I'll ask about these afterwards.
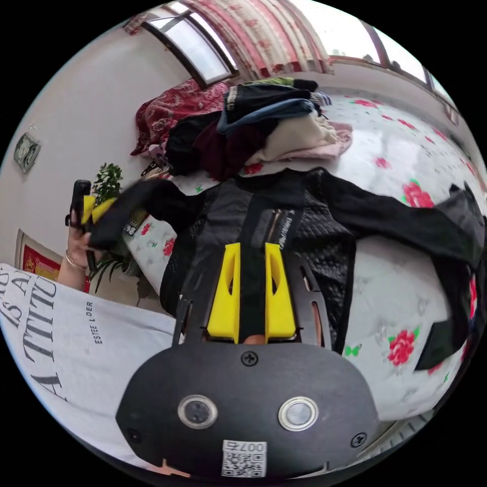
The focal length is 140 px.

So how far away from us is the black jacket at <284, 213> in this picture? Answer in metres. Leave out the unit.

0.425

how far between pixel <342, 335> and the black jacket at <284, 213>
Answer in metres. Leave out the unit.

0.372

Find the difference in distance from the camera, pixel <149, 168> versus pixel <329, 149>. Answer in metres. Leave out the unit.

0.834

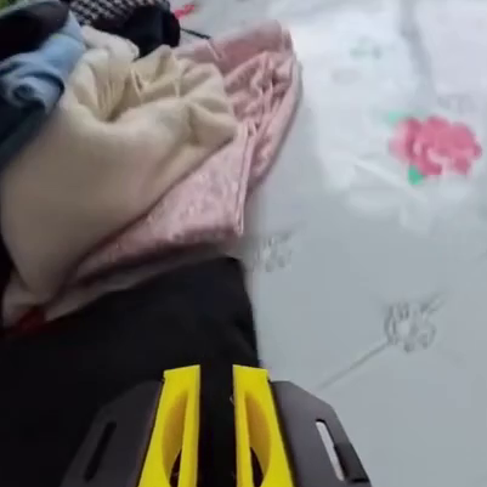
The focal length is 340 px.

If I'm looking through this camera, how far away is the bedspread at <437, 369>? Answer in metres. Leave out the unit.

0.245

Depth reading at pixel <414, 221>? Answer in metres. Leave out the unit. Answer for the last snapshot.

0.323

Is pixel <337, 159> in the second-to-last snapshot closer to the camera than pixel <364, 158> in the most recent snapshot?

no

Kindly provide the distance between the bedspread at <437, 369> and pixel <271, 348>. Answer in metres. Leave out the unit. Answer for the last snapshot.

0.147

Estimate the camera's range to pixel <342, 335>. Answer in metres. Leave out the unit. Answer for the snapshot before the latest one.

0.249

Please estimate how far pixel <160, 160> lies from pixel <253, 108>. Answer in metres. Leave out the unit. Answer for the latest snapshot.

0.143

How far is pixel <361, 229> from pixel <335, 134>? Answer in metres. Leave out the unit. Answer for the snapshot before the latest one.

0.517

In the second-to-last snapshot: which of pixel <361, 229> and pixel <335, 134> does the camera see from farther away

pixel <335, 134>

